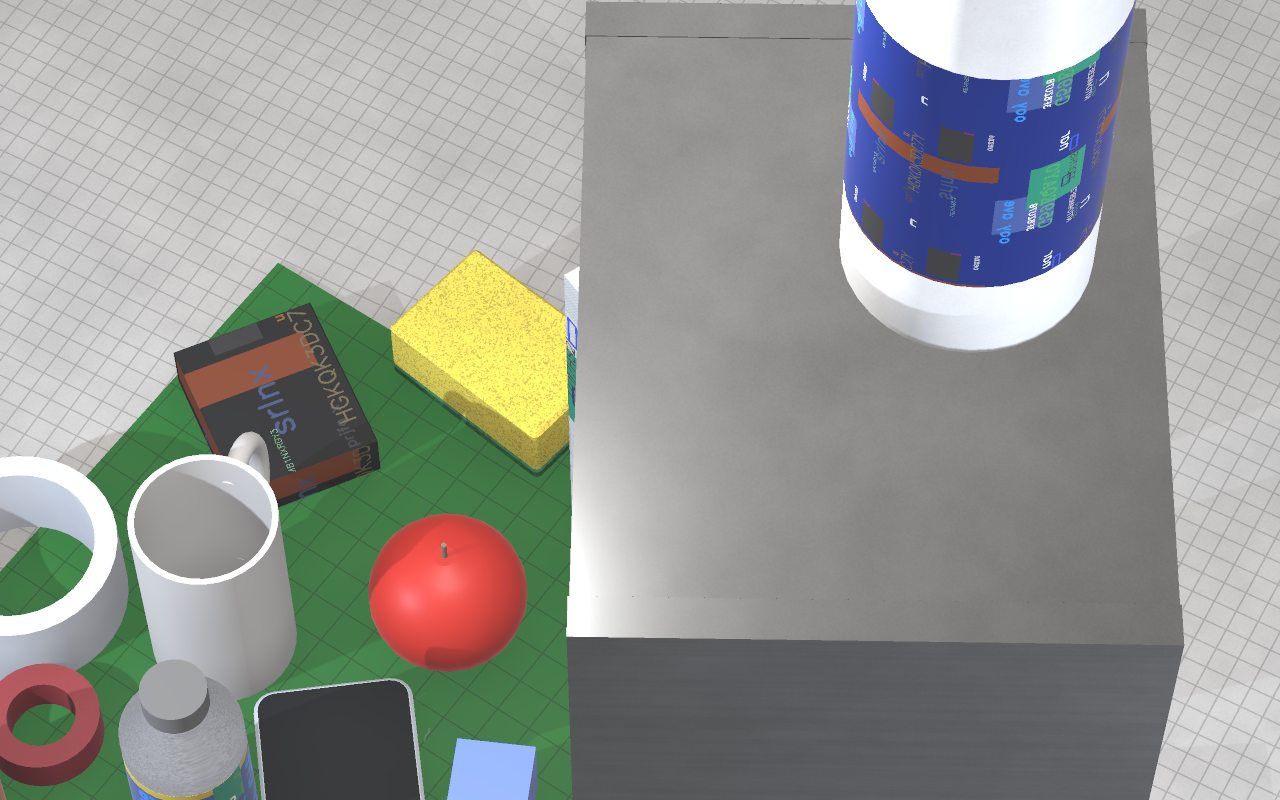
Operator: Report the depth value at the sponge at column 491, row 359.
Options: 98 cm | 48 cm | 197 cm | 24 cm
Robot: 197 cm
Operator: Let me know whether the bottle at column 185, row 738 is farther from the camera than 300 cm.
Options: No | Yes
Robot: No
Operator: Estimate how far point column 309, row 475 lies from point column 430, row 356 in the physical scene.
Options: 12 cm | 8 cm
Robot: 8 cm
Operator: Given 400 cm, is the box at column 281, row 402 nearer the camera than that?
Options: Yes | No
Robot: Yes
